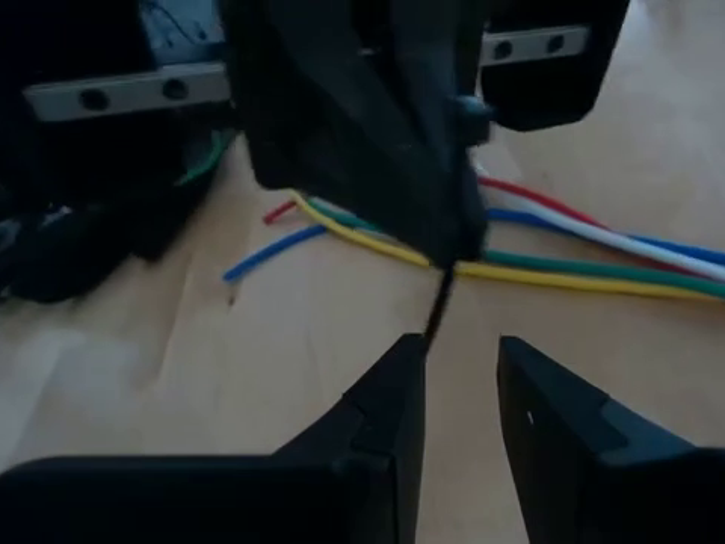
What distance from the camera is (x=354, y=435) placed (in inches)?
2.50

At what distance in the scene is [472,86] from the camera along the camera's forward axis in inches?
5.58

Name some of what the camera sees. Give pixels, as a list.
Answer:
- ziptie [438,313]

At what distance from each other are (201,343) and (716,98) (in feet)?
0.98

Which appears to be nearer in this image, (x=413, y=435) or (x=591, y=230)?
(x=413, y=435)

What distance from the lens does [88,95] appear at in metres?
0.14

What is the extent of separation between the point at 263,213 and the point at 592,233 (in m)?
0.22

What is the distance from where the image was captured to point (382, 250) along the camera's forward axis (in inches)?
10.26

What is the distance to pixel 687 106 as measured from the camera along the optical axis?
0.784ft

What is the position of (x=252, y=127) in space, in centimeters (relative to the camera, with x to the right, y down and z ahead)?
(-3.2, -4.3, 15.0)

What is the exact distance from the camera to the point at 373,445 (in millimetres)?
61

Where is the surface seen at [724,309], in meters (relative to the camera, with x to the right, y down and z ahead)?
(0.131, 0.013, 0.165)

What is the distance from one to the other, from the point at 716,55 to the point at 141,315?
373 millimetres

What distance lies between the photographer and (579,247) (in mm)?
210

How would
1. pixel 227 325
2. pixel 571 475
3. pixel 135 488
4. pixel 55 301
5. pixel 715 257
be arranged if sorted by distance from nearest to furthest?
pixel 135 488
pixel 571 475
pixel 715 257
pixel 227 325
pixel 55 301

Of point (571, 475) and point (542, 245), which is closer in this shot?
point (571, 475)

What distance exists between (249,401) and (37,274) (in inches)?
8.96

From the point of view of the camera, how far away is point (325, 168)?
14.8cm
